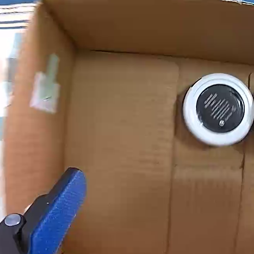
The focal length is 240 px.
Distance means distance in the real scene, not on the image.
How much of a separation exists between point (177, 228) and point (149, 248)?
40 millimetres

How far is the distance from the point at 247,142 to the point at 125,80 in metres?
0.152

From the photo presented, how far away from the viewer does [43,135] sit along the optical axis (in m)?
0.215

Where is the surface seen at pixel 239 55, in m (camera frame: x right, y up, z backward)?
(0.118, 0.075, -0.224)

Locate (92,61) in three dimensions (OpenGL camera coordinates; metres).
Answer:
(-0.041, 0.072, -0.263)

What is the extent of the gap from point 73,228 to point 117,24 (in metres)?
0.225

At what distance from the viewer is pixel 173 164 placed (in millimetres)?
251

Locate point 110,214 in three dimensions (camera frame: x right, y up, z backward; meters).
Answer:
(-0.021, -0.097, -0.256)

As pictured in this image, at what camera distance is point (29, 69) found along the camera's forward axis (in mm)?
179

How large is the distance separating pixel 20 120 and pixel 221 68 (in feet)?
0.692

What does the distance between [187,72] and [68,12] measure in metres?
0.140

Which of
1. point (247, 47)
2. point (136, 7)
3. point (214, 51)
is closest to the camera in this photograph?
point (136, 7)

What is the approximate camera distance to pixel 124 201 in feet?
0.835

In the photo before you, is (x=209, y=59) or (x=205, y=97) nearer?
(x=205, y=97)

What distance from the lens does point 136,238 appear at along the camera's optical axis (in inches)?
9.90

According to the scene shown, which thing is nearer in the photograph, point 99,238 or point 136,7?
point 136,7

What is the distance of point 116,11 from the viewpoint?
17.9 centimetres

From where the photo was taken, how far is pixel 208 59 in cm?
24.7

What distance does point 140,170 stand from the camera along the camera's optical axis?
0.254m

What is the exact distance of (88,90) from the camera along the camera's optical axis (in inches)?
10.33

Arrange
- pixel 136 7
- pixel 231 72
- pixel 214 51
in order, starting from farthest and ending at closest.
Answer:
pixel 231 72
pixel 214 51
pixel 136 7

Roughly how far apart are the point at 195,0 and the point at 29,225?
169 mm
